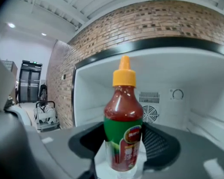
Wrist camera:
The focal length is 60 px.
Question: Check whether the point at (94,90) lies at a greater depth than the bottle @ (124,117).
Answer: yes

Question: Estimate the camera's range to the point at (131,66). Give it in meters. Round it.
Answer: 0.12 meters.

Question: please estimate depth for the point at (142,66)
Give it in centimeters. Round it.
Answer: It's 11 centimeters away.

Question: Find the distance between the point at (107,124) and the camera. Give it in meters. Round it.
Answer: About 0.07 meters from the camera.

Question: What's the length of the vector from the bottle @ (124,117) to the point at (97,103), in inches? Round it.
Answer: 8 inches or so.

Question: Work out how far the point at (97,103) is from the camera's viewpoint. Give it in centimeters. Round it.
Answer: Close to 25 centimeters.

